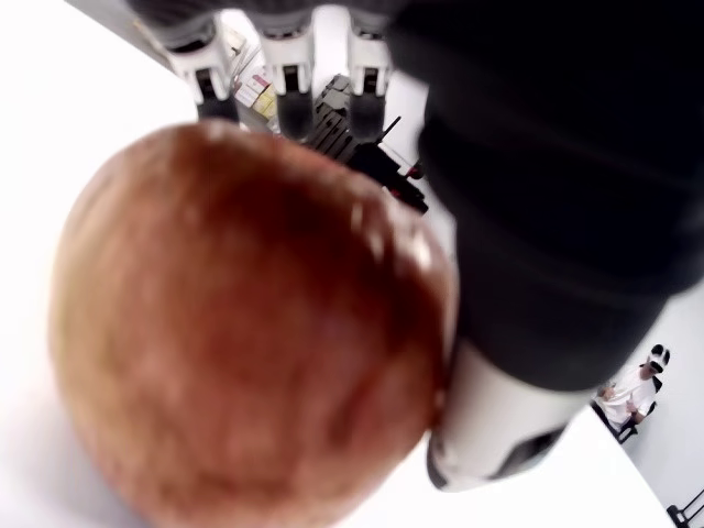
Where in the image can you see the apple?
[248, 330]

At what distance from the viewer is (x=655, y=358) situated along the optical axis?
290.3 cm
